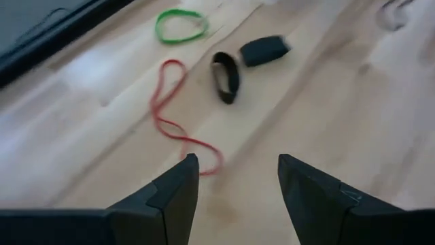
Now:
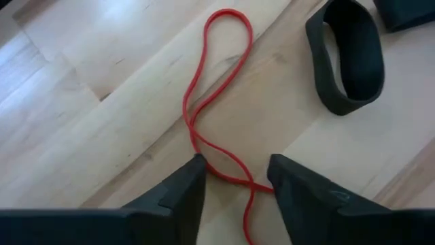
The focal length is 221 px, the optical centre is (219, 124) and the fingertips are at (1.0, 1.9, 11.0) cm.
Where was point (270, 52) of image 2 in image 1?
[194, 79]
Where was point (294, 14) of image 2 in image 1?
[206, 61]
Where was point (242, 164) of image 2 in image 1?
[182, 129]
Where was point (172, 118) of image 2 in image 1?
[144, 112]
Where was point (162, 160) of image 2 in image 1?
[140, 133]
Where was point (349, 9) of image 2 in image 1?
[227, 58]
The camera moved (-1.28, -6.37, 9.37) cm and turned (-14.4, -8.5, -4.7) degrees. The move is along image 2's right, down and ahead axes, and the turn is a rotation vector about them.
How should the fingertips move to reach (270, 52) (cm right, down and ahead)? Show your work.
In image 1: (194, 79)
Lens distortion: small
Without the rotation = (194, 79) rotated by (14.4, 8.5, 4.7) degrees = (233, 16)
Disparity in x = 233 - 270 = -37 px
Pixels from centre = 233 - 219 = 14 px
Depth = (focal length * move right - pixels from centre * move ahead) / disparity = (221 * (-1.28) - 14 * 9.37) / (-37) = (-282.88 - 131.18) / (-37) = -414.06 / (-37) = 11.2 cm
Right of the camera = (x - centre x) * depth / focal length = (270 - 219) * 11.2 / 221 = 2.6 cm
Down from the camera = (y - centre y) * depth / focal length = (52 - 124) * 11.2 / 221 = -3.6 cm
From the fingertips = (right, down, depth) - fingertips = (2.6, -3.6, 11.2) - (1.0, 1.9, 11.0) = (1.6, -5.5, 0.2) cm
Would the fingertips close on that exact spot? no
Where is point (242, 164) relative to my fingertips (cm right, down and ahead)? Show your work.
In image 1: (182, 129)
Lens distortion: small
Without the rotation = (182, 129) rotated by (14.4, 8.5, 4.7) degrees = (217, 71)
Disparity in y = 71 - 164 = -93 px
Pixels from centre = 71 - 124 = -53 px
Depth = (focal length * move down - pixels from centre * move ahead) / disparity = (221 * (-6.37) - (-53) * 9.37) / (-93) = (-1407.77 - (-496.61)) / (-93) = -911.16 / (-93) = 9.8 cm
Right of the camera = (x - centre x) * depth / focal length = (242 - 219) * 9.8 / 221 = 1.0 cm
Down from the camera = (y - centre y) * depth / focal length = (164 - 124) * 9.8 / 221 = 1.8 cm
From the fingertips = (right, down, depth) - fingertips = (1.0, 1.8, 9.8) - (1.0, 1.9, 11.0) = (0.0, -0.1, -1.2) cm
Would the fingertips close on that exact spot? yes
